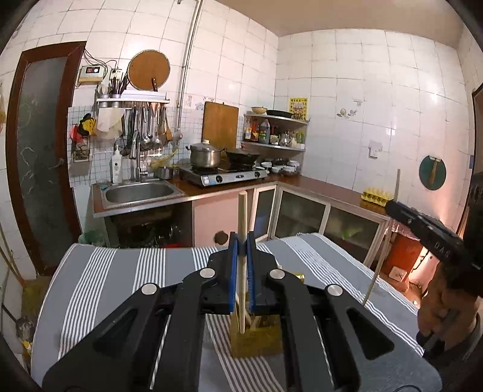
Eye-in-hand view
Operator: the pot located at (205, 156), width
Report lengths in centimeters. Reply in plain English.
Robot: The breadth of the pot located at (205, 156) is about 23.1 cm.
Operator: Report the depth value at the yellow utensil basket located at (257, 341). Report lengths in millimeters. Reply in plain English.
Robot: The yellow utensil basket located at (257, 341) appears at a camera distance of 232 mm.
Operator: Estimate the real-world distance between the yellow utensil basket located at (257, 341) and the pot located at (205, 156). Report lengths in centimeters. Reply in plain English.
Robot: The Euclidean distance from the yellow utensil basket located at (257, 341) to the pot located at (205, 156) measures 124.6 cm.
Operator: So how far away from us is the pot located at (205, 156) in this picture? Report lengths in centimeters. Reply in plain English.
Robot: The pot located at (205, 156) sits 133.6 cm from the camera.
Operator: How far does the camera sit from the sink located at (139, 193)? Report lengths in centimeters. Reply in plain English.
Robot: Seen from the camera, the sink located at (139, 193) lies at a depth of 106.6 cm.
